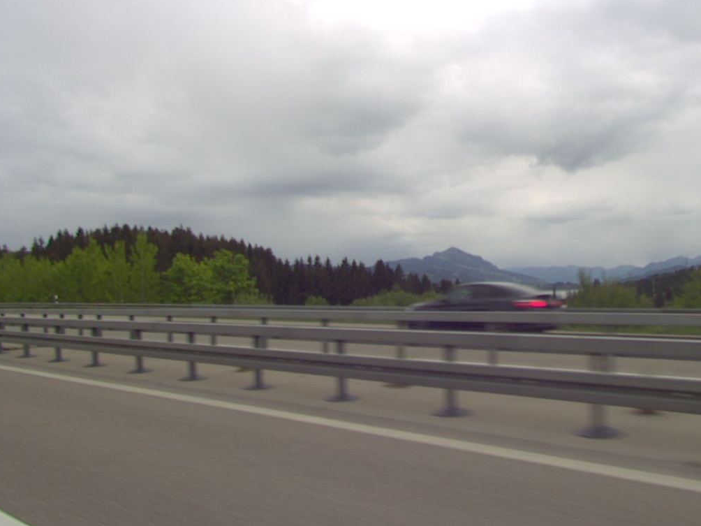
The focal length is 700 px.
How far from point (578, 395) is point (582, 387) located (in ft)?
0.37

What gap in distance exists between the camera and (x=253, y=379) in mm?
12032

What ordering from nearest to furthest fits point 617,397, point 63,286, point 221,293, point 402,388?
point 617,397 < point 402,388 < point 221,293 < point 63,286

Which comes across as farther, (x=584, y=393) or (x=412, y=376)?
(x=412, y=376)

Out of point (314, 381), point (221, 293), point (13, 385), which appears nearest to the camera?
point (314, 381)

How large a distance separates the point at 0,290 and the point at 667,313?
81.8 metres

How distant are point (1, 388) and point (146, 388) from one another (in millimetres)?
2499

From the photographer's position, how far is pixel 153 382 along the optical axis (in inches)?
494

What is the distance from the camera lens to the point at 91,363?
16098 millimetres

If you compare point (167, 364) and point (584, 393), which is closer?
point (584, 393)

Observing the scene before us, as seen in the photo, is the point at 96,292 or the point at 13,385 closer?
the point at 13,385

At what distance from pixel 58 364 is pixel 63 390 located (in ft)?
16.0

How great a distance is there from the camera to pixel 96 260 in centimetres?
6210

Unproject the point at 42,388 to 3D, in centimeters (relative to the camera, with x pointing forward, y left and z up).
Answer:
(1192, 500, -202)

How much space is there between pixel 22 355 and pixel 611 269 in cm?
2077

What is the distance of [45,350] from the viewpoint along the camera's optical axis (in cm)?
1997

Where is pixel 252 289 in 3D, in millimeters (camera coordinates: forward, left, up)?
(56207, 7648, -2065)

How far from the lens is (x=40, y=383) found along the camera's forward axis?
12.8 metres

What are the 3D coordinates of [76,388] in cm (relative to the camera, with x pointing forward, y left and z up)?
(1179, 442, -200)

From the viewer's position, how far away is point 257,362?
10.7 metres

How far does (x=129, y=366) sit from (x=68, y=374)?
1.43 m

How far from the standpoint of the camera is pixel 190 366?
12815mm

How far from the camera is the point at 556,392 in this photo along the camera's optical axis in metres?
7.00
